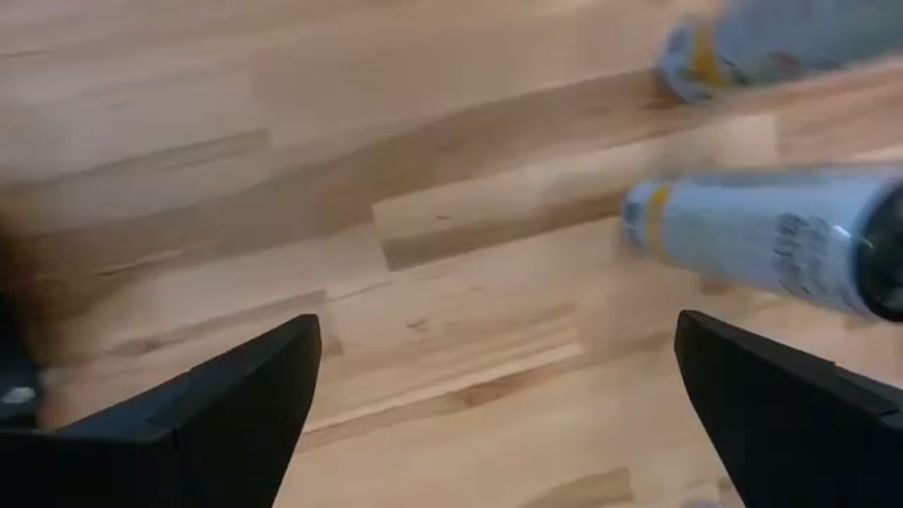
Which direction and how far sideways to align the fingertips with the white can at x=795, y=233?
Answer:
It's 12.1 cm right.
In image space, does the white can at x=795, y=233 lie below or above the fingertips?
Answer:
The white can at x=795, y=233 appears above the fingertips in the image.
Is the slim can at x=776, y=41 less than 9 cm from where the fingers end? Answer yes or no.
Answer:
no
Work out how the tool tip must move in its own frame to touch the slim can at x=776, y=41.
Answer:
You'd move 13.6 cm right, 7.8 cm up and 13.2 cm forward.
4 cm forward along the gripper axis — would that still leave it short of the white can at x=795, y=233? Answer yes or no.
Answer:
yes
